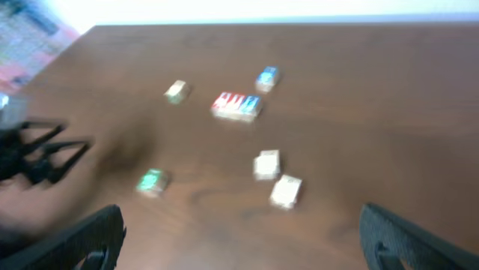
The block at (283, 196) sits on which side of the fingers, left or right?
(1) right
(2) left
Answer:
(1) right
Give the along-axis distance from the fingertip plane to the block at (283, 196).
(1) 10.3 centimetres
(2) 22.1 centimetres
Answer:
(2) 22.1 centimetres
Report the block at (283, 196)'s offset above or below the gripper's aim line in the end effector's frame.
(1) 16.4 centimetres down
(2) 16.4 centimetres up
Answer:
(1) 16.4 centimetres down
